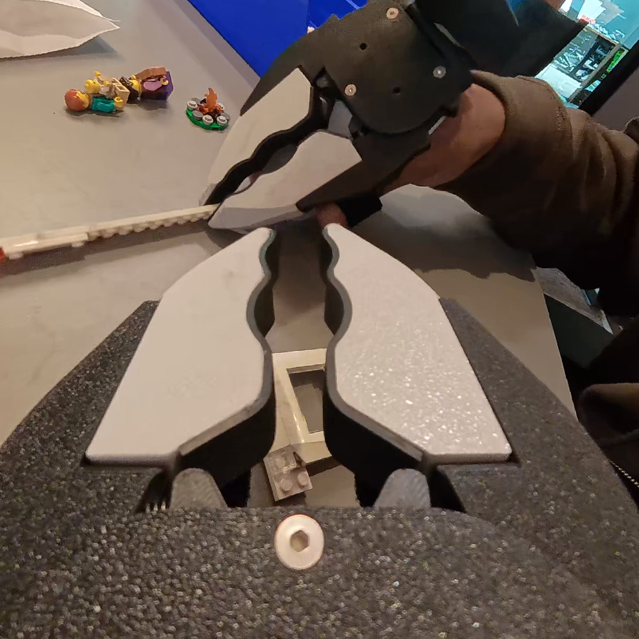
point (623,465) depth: 10.6 in
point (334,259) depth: 4.3 in
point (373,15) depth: 7.3 in
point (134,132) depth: 9.8 in
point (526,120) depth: 9.8 in
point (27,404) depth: 5.9 in
